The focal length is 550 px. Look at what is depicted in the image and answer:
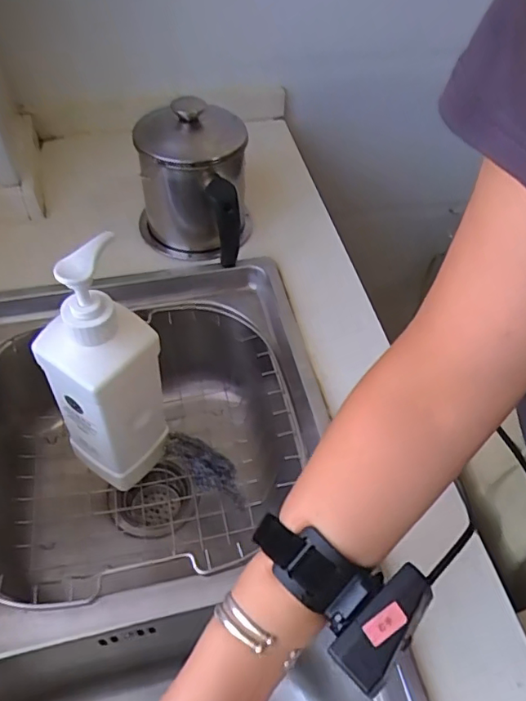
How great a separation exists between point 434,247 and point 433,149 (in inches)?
8.56

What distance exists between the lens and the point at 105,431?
0.484m

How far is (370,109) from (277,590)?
3.174ft

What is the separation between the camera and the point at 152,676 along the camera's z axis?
53.2 centimetres

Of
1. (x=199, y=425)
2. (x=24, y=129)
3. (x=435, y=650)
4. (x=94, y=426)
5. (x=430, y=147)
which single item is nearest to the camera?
(x=435, y=650)

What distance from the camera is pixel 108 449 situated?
1.694 feet

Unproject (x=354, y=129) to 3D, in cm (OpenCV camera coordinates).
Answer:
(17.0, -41.3, 102.9)

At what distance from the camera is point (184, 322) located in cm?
62.8

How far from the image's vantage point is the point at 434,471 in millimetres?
326

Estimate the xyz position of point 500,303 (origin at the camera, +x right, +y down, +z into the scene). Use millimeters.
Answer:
(107, -21, 247)

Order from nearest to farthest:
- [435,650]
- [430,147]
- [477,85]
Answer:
[477,85] < [435,650] < [430,147]

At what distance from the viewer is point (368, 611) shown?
31.4 cm

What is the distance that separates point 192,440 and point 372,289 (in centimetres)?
75.0

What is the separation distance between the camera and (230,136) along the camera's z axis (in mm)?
603

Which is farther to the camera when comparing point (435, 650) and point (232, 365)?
point (232, 365)

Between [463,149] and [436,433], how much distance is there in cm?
110.8

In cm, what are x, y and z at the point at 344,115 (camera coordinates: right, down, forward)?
(14.8, -42.9, 100.5)

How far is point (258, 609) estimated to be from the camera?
0.319 metres

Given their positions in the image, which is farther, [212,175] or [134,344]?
[212,175]

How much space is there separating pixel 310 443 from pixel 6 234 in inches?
17.78

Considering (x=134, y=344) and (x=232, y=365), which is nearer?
(x=134, y=344)

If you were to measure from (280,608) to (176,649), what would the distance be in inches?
11.14

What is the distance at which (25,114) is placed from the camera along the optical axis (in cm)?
74.3
